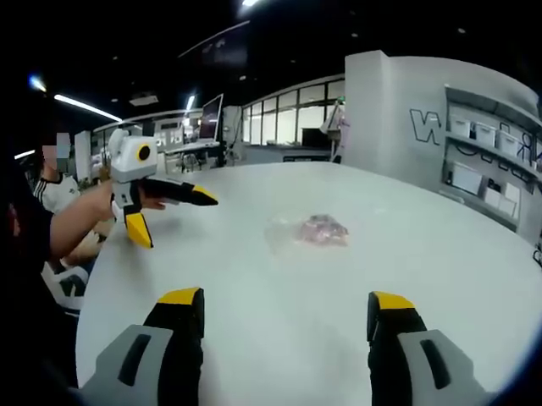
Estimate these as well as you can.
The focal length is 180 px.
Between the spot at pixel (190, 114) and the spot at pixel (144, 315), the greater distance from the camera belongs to the spot at pixel (190, 114).
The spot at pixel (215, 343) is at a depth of 0.116 m.
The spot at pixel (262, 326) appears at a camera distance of 0.141 m.
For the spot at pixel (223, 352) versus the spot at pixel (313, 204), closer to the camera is the spot at pixel (223, 352).
